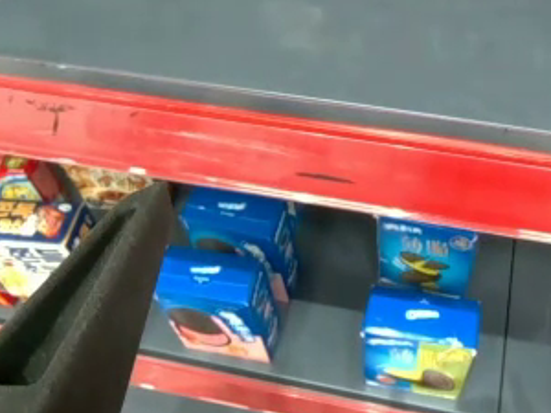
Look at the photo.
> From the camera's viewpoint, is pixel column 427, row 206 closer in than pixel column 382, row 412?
Yep
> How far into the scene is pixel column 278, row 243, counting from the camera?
Approximately 62.7 cm
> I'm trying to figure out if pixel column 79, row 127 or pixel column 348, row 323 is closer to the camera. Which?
Pixel column 79, row 127
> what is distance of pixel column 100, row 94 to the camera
Approximately 30.3 cm
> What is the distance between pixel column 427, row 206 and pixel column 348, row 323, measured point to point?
Approximately 41.8 cm
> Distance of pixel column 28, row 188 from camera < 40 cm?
Nope
